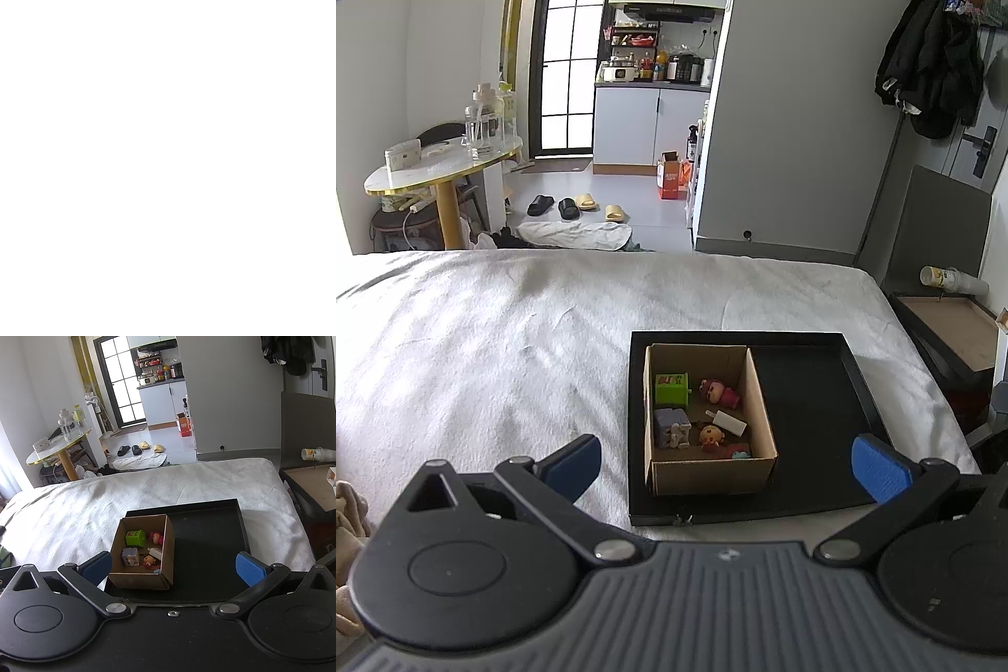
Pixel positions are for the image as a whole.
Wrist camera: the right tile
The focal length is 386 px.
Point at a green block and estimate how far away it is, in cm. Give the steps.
Pixel: (672, 389)
Edge pixels: (671, 405), (672, 374)
Apparent size = sqrt((672 - 671)^2 + (405 - 374)^2) = 31 px
Real size: about 4.4 cm
Depth = focal length * real size / apparent size = 386 * 4.4 / 31 = 54.8 cm
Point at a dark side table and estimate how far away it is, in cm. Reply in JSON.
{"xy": [956, 331], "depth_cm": 89.4}
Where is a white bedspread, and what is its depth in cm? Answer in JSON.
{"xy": [490, 331], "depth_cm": 64.4}
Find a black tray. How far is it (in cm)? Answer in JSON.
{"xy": [817, 402], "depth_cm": 62.5}
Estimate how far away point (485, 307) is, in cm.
69.7
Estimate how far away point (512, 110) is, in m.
0.860
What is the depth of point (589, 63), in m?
2.351
